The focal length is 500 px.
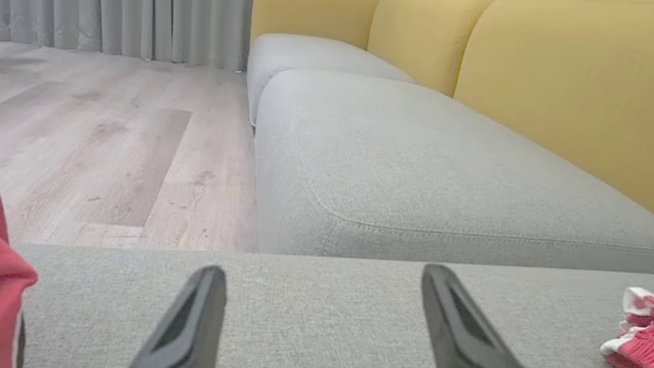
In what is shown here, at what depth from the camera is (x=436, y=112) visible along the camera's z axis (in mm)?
1139

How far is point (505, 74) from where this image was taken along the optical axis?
134.2 cm

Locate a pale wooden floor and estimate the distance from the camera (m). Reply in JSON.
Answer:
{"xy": [53, 127], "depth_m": 1.752}

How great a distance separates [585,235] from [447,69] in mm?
1136

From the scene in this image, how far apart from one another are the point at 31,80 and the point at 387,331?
2551 millimetres

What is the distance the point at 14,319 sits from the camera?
167mm

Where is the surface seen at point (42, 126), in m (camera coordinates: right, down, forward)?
(-0.990, -0.199, 1.754)

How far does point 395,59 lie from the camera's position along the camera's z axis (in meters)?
2.219

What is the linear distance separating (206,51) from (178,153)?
191.2 cm

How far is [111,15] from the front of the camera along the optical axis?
3.270 metres

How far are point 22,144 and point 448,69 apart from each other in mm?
1373

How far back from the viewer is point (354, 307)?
317 millimetres

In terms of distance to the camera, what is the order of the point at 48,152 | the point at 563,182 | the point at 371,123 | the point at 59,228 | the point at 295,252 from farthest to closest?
the point at 48,152 → the point at 59,228 → the point at 371,123 → the point at 563,182 → the point at 295,252

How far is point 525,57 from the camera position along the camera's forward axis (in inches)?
49.96

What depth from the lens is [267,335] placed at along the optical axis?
0.895ft

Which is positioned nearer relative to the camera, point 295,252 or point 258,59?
point 295,252

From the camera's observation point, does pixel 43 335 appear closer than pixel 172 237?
Yes

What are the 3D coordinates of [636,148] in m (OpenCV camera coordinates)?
(0.530, -0.061, 0.869)
